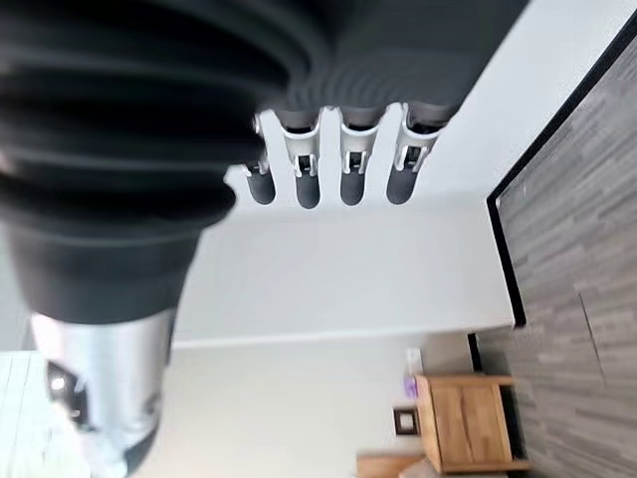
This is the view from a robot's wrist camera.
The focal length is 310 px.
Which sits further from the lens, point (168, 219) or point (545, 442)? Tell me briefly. The farther one is point (545, 442).
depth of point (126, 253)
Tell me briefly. The depth is 10.1 cm.
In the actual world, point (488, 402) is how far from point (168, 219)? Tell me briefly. I'd say 180.5 cm.
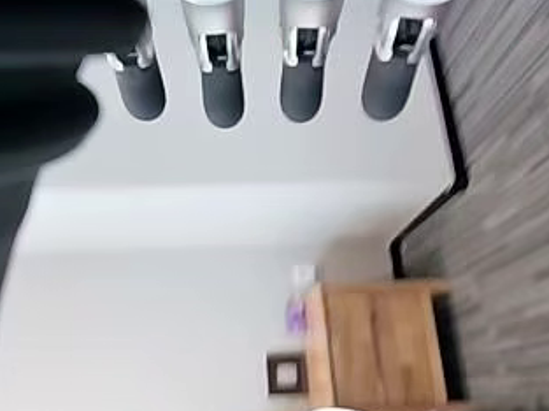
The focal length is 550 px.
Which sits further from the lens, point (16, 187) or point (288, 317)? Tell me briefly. The farther one is point (288, 317).
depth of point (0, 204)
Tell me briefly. The depth is 8.2 cm.
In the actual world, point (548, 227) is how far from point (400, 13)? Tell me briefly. I'd say 129.0 cm.
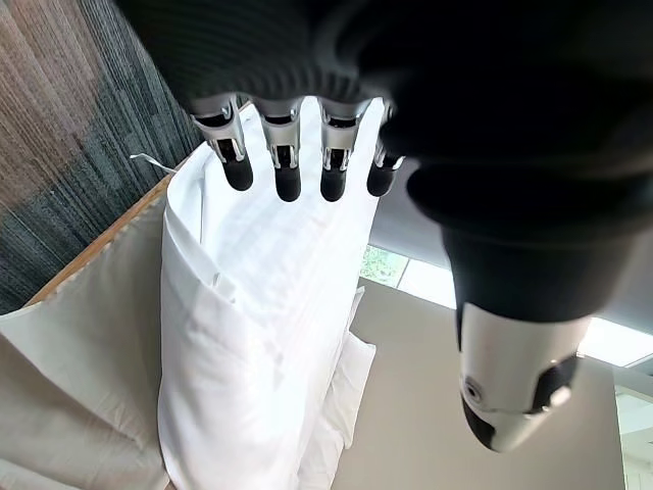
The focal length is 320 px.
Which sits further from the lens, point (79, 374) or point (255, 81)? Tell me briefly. The farther one is point (79, 374).
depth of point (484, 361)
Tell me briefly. The depth is 11.0 cm.
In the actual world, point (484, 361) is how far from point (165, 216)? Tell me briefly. I'd say 45.2 cm.
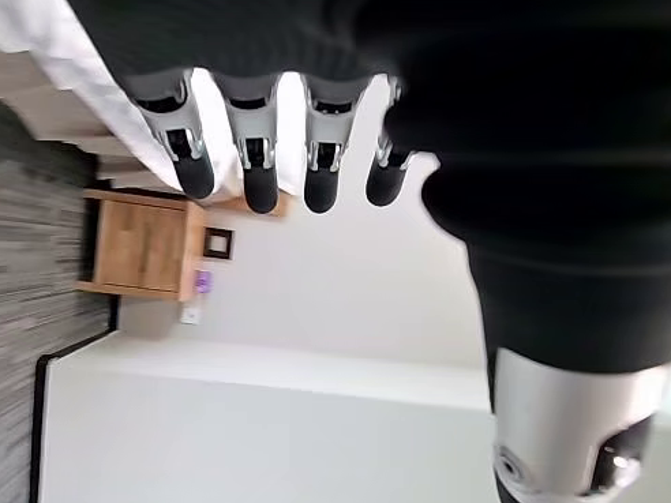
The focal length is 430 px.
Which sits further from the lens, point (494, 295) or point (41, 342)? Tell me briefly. The farther one is point (41, 342).
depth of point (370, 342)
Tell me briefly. The depth is 203.7 cm.
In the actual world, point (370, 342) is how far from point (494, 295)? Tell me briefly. I'd say 199.6 cm.
